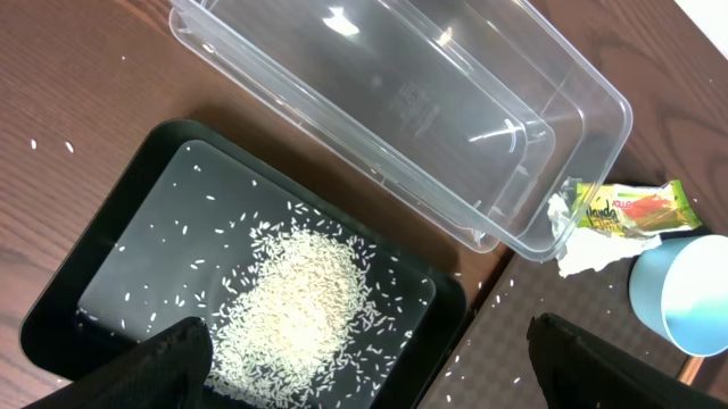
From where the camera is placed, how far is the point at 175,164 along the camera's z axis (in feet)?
0.91

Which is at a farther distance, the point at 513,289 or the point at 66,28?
the point at 513,289

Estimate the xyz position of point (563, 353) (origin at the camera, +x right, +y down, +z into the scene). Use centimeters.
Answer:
(4.0, 3.0, 7.4)

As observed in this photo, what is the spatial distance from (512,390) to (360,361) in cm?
16.1

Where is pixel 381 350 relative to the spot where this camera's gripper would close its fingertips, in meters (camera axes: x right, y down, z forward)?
(0.014, 0.095, 0.231)

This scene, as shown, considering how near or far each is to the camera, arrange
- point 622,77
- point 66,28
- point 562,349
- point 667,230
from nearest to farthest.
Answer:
point 562,349 → point 66,28 → point 667,230 → point 622,77

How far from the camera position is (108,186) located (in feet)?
0.89

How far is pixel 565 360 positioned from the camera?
0.07 metres

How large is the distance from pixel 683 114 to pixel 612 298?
0.713ft

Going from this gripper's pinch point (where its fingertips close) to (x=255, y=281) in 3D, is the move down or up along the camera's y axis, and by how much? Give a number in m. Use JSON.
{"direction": "down", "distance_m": 0.028}

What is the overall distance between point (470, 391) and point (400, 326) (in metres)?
0.10

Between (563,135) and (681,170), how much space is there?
0.20 metres

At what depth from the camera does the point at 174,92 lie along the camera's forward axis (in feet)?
0.91

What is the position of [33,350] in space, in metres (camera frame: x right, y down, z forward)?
(-0.213, 0.093, 0.234)

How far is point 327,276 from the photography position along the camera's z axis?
31.0cm

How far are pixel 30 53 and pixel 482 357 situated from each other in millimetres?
438

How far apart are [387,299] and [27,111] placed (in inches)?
11.96

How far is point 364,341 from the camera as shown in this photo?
1.056 feet

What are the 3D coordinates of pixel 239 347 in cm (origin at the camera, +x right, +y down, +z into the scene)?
(-10.2, 11.5, 29.6)

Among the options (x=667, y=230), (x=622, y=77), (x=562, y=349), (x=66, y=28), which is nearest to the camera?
(x=562, y=349)

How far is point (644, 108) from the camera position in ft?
1.27

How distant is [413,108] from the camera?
0.32m

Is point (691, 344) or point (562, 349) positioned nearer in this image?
point (562, 349)

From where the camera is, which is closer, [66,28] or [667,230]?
[66,28]

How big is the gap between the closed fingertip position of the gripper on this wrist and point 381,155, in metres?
0.16

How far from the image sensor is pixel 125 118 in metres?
0.27

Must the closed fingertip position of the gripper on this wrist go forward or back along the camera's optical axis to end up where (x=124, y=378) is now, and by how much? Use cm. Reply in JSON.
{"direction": "back", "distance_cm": 2.8}
